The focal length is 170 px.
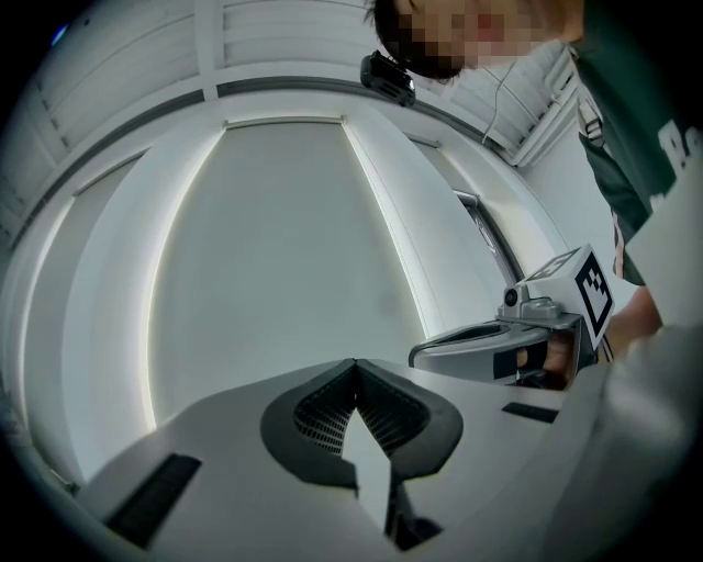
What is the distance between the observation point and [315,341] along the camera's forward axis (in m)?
0.35

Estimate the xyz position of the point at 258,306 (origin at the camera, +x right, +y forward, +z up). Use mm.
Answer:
(-222, 358, -59)

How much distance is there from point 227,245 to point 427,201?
21.70 inches

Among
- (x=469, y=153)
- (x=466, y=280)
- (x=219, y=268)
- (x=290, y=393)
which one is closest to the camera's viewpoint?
(x=290, y=393)

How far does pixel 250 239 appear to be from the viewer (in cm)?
41.5

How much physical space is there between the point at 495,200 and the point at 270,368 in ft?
4.45

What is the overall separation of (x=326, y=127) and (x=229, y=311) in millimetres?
1038

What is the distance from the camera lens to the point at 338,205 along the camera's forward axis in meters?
0.51

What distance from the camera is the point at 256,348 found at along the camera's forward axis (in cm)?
32.4

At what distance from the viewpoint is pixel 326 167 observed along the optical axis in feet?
1.91

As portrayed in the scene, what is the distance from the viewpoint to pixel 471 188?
2.939 ft

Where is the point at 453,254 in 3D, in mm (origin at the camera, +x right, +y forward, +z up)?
(220, 329, 61)

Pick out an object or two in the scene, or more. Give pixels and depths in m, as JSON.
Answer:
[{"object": "pale lit wall panel", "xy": [275, 243], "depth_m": 0.423}]

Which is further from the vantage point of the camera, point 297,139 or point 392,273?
point 297,139

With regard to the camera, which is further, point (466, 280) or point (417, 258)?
point (417, 258)

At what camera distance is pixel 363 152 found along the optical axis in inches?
24.78

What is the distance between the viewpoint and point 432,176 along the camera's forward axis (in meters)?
0.39

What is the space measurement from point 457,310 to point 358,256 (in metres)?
0.28
